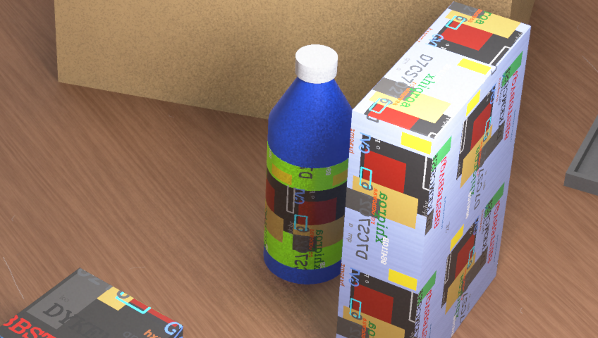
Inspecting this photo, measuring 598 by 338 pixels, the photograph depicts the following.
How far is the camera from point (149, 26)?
5.000 ft

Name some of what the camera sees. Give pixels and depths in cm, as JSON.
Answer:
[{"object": "bottle", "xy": [307, 172], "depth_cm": 132.1}]

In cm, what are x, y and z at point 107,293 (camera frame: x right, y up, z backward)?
(-13.4, -8.7, -127.6)

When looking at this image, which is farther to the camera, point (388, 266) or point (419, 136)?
point (388, 266)

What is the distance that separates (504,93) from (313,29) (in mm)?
269

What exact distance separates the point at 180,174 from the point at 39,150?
0.395 ft

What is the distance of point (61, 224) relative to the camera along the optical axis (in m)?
1.43

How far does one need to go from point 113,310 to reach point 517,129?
1.472 ft

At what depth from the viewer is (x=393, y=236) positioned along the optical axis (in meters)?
1.22

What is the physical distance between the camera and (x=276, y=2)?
58.22 inches

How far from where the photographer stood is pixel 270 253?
54.61 inches

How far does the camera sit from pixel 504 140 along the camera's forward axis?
4.257 feet

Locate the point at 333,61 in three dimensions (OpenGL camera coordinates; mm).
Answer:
(25, 76, -1293)

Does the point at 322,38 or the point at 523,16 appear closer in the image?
the point at 322,38

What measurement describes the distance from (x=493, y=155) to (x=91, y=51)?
0.42 metres

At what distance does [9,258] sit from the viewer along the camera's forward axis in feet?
4.58

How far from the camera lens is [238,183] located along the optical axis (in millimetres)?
1481

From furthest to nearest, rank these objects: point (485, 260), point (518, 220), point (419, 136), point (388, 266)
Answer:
point (518, 220) → point (485, 260) → point (388, 266) → point (419, 136)
